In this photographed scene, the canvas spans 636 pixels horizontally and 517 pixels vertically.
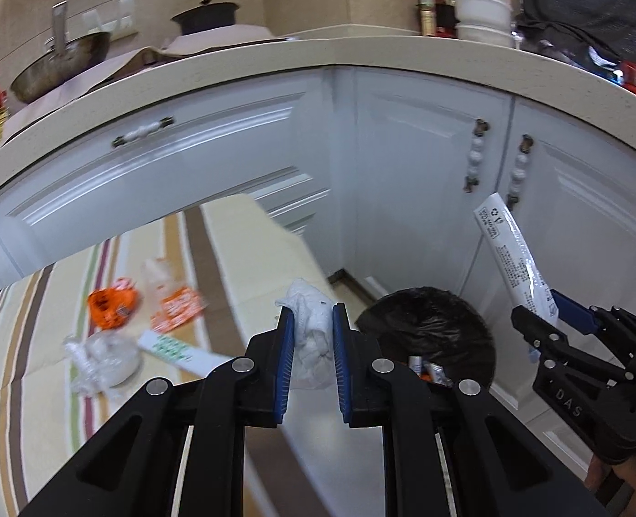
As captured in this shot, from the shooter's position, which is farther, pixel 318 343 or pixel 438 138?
pixel 438 138

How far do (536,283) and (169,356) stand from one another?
11.37 inches

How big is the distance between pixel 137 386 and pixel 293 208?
0.569 m

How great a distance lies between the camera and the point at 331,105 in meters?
0.584

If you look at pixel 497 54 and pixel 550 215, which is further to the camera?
pixel 550 215

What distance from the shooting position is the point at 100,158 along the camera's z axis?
1.189 feet

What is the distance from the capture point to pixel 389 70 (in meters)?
0.421

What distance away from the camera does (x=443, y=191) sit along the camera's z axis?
1.516 ft

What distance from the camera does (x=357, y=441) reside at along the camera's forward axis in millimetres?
152

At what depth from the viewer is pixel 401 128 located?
475mm

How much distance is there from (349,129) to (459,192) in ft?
0.996

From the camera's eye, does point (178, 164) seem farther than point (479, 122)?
Yes

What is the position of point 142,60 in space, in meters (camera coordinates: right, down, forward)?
(-0.331, -0.365, 0.352)

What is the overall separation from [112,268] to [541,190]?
597mm

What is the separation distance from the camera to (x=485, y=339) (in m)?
0.440

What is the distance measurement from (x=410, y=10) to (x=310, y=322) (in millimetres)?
950

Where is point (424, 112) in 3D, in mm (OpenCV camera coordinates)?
(185, -248, 412)

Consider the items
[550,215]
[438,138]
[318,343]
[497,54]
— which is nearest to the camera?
[318,343]

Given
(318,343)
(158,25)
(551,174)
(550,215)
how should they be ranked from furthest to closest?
1. (158,25)
2. (550,215)
3. (551,174)
4. (318,343)

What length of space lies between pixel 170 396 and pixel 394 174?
568 millimetres

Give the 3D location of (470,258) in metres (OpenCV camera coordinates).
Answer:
(0.286, 0.004, 0.474)

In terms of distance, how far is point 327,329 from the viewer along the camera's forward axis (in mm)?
124

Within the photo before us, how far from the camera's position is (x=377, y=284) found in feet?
2.647
